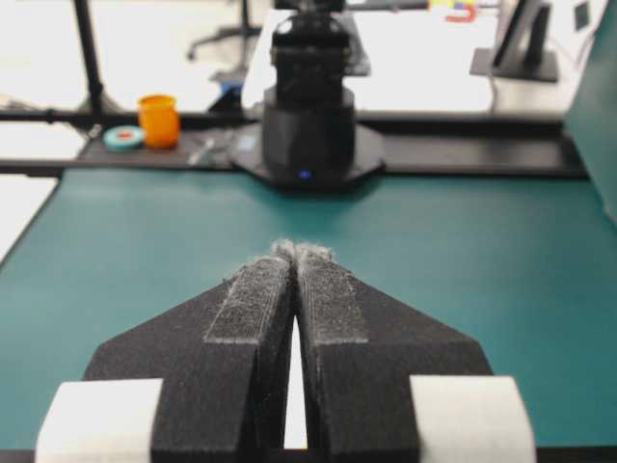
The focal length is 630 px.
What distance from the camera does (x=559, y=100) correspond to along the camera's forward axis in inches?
41.22

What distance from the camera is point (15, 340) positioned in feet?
1.781

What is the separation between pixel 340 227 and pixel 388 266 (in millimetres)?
86

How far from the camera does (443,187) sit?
0.774 metres

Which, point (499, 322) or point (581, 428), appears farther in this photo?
point (499, 322)

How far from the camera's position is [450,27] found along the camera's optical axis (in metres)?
1.439

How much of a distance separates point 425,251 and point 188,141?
0.381 metres

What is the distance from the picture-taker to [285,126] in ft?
2.339

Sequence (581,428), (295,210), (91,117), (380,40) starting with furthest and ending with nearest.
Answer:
(380,40) > (91,117) > (295,210) > (581,428)

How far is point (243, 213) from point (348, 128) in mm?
158

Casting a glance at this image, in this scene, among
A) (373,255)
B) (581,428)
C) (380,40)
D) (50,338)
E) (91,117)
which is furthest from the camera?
(380,40)

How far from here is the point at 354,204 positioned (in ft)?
2.410

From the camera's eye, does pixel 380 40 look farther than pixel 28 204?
Yes

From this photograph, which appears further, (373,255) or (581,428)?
(373,255)

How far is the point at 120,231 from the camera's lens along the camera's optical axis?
0.685 m

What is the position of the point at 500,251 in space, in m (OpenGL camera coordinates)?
(0.205, -0.011, -0.655)

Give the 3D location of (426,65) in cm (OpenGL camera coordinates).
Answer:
(23.5, 33.7, -120.5)

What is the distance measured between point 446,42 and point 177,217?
2.844 ft

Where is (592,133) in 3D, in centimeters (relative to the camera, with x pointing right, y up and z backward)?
(35.3, 13.1, -76.8)

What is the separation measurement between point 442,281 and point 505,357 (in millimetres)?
108

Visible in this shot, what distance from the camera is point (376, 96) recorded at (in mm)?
1053

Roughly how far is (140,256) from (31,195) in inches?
8.20

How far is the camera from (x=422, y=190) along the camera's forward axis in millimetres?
766
